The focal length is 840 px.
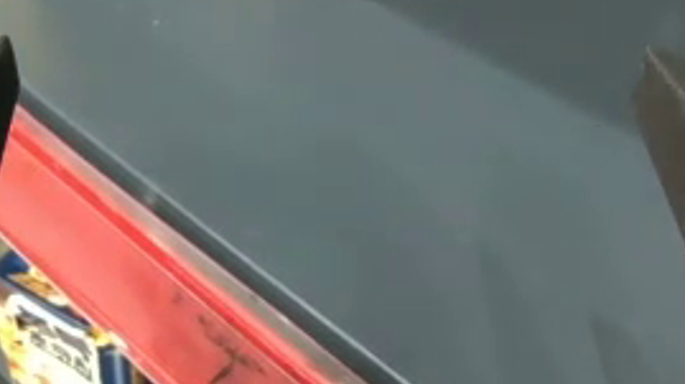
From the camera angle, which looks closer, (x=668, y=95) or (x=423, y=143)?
(x=668, y=95)

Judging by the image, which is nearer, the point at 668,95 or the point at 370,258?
the point at 668,95

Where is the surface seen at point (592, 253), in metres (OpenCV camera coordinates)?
(0.072, 0.017, 0.256)

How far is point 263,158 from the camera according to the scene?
0.273 meters

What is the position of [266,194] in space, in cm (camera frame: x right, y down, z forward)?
(-2.5, 0.0, 26.4)

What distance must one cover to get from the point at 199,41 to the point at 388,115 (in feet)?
0.255

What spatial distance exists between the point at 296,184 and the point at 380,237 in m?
0.032

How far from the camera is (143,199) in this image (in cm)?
27.0

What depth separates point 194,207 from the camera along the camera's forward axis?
0.259 m

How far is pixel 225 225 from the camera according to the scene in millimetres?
255

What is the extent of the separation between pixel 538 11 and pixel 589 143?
0.226ft

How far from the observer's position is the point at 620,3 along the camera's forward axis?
0.331 meters

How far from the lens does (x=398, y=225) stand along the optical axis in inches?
10.14

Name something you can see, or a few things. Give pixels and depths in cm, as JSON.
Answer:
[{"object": "grey shelf board", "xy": [429, 120], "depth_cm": 28.7}]

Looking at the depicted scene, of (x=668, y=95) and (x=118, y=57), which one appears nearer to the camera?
(x=668, y=95)

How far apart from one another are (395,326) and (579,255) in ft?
0.199

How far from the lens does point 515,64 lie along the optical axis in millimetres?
307

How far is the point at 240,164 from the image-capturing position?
27.1 centimetres
